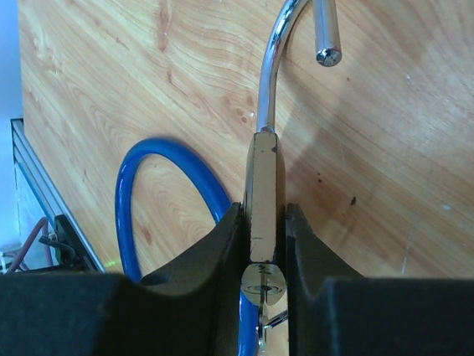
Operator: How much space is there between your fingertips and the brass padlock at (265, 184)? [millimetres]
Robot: 26mm
